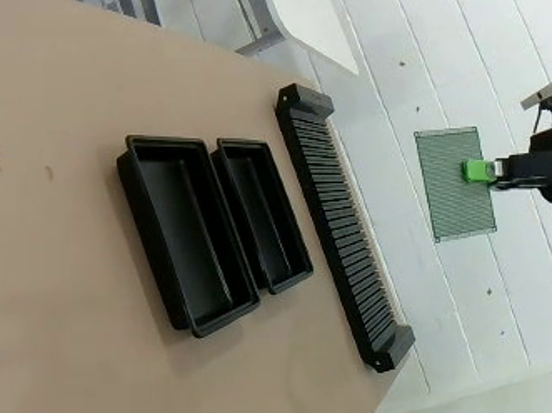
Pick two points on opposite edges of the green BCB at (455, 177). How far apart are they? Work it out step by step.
True size ~ 11.5 cm
Edge pixels: (447, 128), (466, 235)
Size in pixels = sqrt((466 - 447)**2 + (235 - 128)**2) = 109 px
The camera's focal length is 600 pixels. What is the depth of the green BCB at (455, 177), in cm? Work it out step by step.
Depth = focal length * true size / size in pixels = 600 * 11.5 / 109 = 63.3 cm
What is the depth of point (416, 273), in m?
2.124
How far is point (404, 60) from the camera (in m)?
1.995
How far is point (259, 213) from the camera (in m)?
0.745
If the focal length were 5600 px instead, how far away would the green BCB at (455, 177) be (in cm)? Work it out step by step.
Depth = focal length * true size / size in pixels = 5600 * 11.5 / 109 = 590.8 cm
